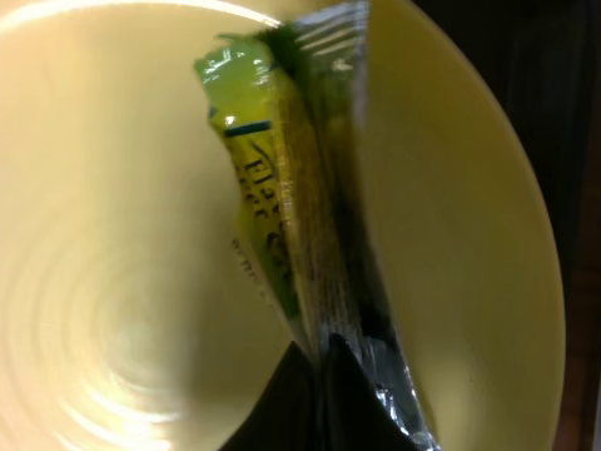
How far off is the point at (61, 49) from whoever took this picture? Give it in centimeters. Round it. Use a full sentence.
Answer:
The distance from the camera to the point at (61, 49) is 9cm.
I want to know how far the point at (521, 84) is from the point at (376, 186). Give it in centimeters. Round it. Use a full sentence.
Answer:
The estimated distance from the point at (376, 186) to the point at (521, 84) is 5cm.
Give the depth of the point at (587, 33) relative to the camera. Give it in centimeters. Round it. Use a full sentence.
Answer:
From the look of it, the point at (587, 33) is 11cm from the camera.
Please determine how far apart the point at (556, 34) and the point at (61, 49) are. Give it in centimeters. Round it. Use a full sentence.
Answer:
The straight-line distance between the point at (556, 34) and the point at (61, 49) is 12cm.
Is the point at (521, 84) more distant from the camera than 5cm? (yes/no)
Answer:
Yes.
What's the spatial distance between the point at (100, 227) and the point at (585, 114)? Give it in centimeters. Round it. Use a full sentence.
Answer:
The point at (100, 227) and the point at (585, 114) are 13cm apart.
